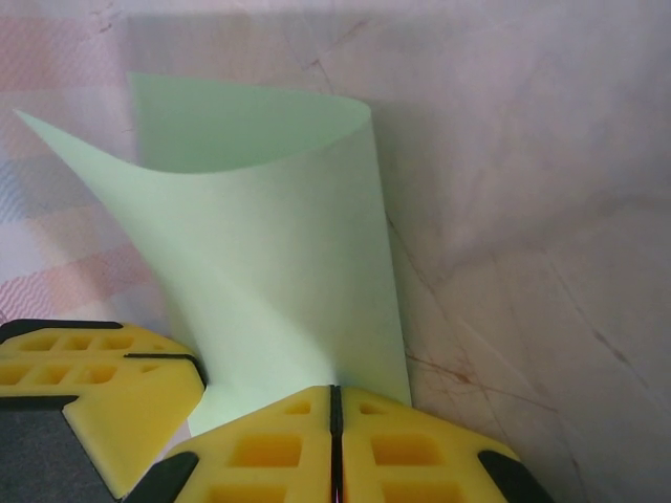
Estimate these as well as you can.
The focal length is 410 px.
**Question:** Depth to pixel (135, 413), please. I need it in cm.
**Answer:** Roughly 12.1 cm from the viewpoint.

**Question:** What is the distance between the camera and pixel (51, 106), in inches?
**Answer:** Somewhere near 6.4 in.

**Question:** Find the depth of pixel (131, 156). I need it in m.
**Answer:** It's roughly 0.128 m from the lens.

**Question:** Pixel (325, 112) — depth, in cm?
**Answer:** Maybe 7.0 cm.

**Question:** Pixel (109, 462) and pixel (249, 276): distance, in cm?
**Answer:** It comes to 6.9 cm.

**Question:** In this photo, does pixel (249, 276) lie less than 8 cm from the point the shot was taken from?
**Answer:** nope

